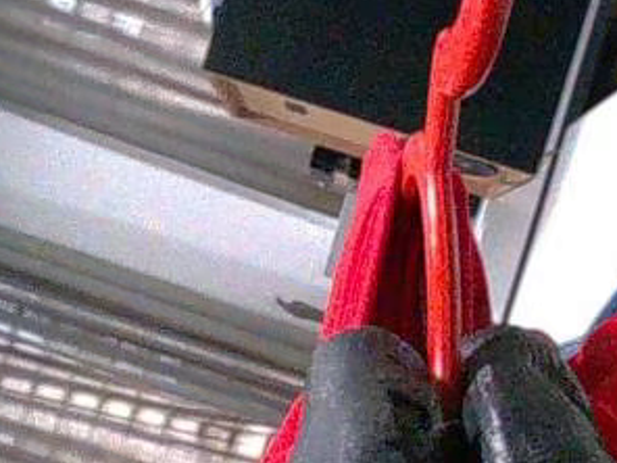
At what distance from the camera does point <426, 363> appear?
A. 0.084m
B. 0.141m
A. 0.084m
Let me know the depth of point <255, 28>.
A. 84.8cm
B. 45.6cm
A. 84.8cm
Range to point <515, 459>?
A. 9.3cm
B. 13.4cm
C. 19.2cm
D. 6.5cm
D. 6.5cm
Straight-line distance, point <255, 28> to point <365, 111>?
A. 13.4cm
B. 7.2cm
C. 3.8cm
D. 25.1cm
A. 13.4cm
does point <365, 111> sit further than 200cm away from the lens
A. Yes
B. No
B. No
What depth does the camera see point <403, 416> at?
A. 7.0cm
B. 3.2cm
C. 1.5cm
A. 7.0cm
